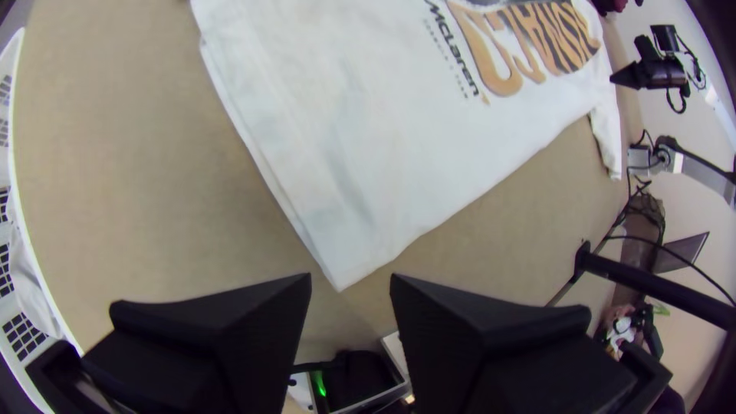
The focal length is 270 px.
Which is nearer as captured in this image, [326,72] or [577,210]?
[326,72]

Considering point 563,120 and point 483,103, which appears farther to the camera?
point 563,120

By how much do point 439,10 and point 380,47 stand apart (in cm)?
7.7

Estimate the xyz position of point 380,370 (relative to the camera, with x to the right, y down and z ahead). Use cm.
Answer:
(2.4, 12.1, 17.6)

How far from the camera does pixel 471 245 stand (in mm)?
207

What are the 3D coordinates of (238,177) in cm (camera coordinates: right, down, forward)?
(-7.0, -2.2, 15.4)

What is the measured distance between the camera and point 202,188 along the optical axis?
0.489ft

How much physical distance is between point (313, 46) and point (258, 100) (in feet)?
0.172

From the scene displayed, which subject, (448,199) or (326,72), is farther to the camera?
(448,199)

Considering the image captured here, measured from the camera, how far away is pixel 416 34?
6.55 inches

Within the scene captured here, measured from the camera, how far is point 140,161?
0.440 feet

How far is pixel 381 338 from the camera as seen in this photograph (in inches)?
7.82

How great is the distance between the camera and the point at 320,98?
0.159 m

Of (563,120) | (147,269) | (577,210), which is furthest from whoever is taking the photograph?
(577,210)

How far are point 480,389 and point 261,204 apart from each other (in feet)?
0.497

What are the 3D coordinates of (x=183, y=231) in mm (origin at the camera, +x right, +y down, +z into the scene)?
(-109, 13, 150)

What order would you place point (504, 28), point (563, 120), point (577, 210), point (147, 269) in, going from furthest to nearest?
point (577, 210) → point (563, 120) → point (504, 28) → point (147, 269)

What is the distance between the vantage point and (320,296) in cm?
18.0

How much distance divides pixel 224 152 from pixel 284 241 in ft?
0.228

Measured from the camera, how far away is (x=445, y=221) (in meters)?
0.196

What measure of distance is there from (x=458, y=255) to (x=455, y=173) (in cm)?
6.7

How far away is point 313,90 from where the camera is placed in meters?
0.157

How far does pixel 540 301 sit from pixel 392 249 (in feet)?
0.777
